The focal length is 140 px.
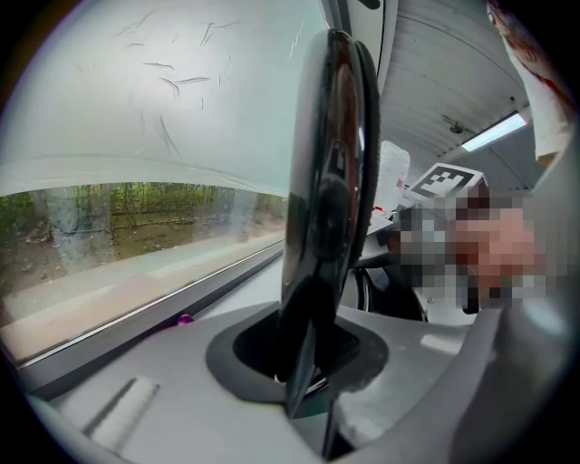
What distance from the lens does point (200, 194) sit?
326 millimetres

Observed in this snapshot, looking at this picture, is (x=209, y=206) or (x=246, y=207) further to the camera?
(x=246, y=207)

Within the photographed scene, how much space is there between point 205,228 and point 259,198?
286mm

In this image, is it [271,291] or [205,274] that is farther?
[271,291]

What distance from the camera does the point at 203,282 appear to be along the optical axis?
1.309 ft

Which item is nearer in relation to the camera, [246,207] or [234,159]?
[234,159]

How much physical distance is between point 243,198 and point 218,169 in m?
0.179

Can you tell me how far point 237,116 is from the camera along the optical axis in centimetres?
30.4

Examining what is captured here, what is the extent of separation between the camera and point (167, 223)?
10.45 inches

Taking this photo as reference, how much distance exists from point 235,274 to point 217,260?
8.6 cm

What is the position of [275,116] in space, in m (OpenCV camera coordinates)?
(-0.062, -0.458, 0.436)

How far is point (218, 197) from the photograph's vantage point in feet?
1.287

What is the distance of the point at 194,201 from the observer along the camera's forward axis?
31.9cm

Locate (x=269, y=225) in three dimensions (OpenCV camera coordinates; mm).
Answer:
(-133, -52, 839)

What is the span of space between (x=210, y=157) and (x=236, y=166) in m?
0.104

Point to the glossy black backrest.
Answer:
(328, 181)

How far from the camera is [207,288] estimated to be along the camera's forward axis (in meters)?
0.383

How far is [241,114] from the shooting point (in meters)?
0.311
